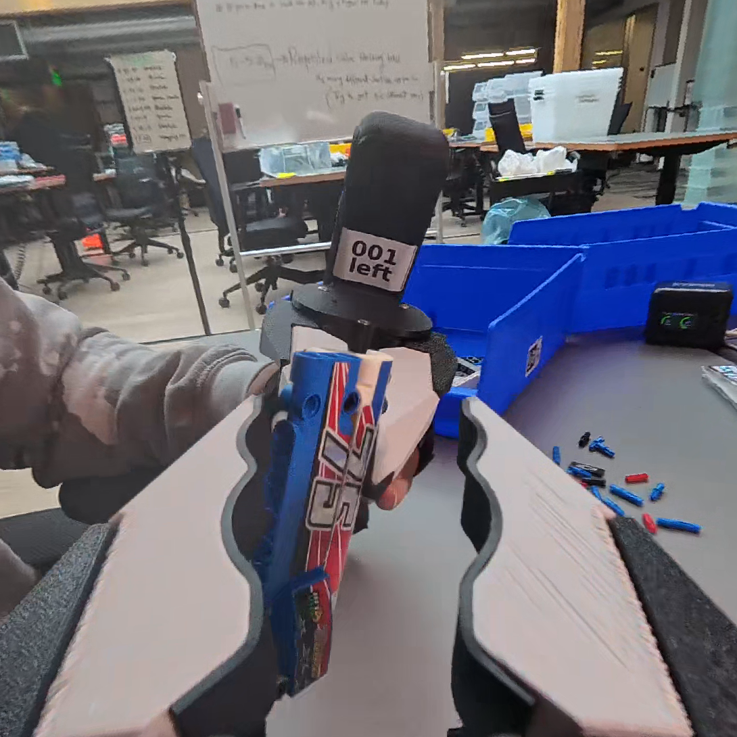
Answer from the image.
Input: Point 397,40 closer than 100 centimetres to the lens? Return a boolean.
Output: False
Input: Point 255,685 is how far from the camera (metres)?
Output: 0.066 metres
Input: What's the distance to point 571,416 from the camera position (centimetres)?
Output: 47.2 centimetres
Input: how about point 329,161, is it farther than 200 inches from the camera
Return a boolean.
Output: False
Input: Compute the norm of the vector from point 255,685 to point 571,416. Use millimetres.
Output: 449 millimetres
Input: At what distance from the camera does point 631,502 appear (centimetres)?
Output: 35.2 centimetres
